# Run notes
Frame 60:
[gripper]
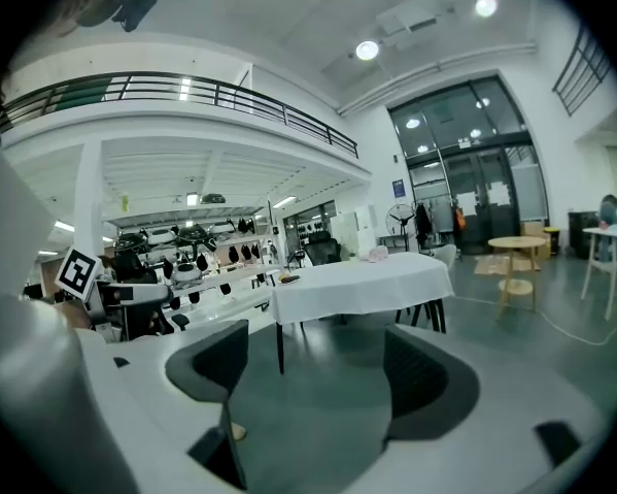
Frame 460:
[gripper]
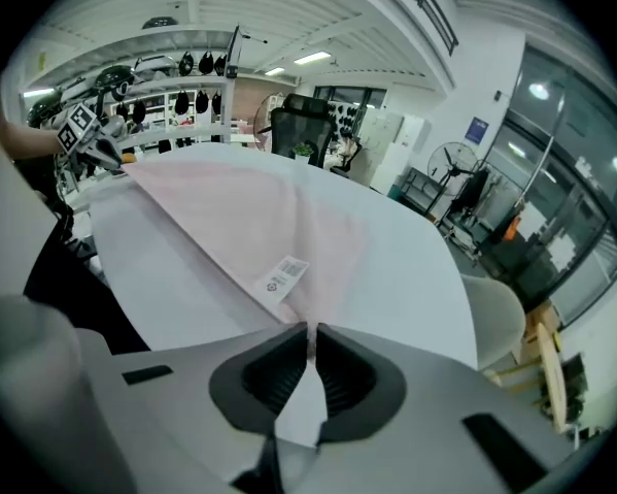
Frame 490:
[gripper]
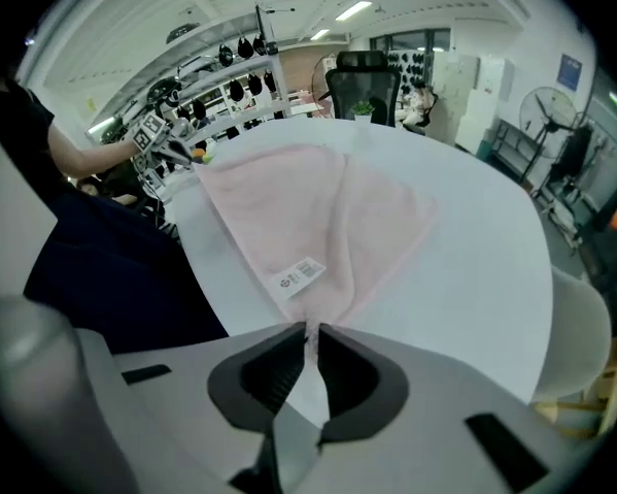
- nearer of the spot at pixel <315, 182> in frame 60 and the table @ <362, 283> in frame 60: the table @ <362, 283> in frame 60
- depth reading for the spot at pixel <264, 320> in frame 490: 0.17 m
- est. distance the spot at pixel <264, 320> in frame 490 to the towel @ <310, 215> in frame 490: 0.16 m
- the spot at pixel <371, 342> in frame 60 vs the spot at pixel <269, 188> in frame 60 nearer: the spot at pixel <371, 342> in frame 60
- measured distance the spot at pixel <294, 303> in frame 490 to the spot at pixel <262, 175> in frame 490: 0.29 m
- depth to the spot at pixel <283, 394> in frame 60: 0.81 m
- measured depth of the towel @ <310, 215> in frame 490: 0.23 m
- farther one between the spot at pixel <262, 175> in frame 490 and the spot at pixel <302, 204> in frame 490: the spot at pixel <262, 175> in frame 490
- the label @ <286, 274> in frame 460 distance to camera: 0.18 m
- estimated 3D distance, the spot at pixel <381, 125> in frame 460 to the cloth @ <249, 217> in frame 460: 3.65 m
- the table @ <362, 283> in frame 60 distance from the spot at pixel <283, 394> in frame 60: 0.93 m
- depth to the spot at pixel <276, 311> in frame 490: 0.17 m
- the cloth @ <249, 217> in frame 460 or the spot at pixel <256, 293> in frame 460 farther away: the cloth @ <249, 217> in frame 460
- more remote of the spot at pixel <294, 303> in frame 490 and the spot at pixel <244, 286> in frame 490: the spot at pixel <244, 286> in frame 490
